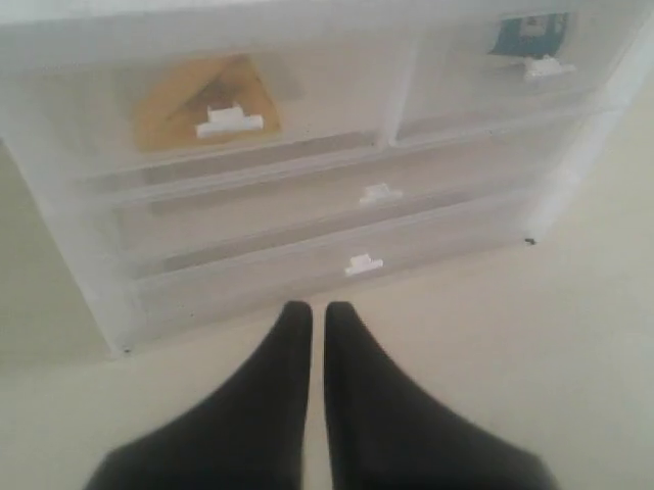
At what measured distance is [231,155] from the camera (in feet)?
0.904

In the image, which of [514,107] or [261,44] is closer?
[261,44]

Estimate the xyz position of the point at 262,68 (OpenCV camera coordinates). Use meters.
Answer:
(-0.030, -0.073, 0.240)

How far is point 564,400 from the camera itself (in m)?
0.341

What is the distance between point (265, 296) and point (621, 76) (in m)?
0.282

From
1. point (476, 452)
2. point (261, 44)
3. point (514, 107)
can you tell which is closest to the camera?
point (476, 452)

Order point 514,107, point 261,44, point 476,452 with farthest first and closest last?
point 514,107 → point 261,44 → point 476,452

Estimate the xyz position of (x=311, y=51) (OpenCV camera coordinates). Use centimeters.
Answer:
(-0.7, -8.1, 23.8)

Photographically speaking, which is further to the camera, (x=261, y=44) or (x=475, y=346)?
(x=475, y=346)

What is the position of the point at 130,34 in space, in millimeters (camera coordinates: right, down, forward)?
(-73, -71, 190)

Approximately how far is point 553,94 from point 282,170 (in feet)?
0.558

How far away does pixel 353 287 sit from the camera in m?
0.402

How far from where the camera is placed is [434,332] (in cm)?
37.7

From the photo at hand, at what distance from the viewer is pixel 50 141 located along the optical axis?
0.755 feet

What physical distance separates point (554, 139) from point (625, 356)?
165mm

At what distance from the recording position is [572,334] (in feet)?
1.231

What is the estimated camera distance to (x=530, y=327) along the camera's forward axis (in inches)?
14.95

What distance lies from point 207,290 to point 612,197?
14.86 inches

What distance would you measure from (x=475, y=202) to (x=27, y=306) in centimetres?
34.2

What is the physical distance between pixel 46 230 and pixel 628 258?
0.489 meters

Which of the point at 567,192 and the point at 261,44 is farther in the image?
the point at 567,192

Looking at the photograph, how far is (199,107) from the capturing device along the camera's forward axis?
25.1cm

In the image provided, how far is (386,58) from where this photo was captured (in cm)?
24.6
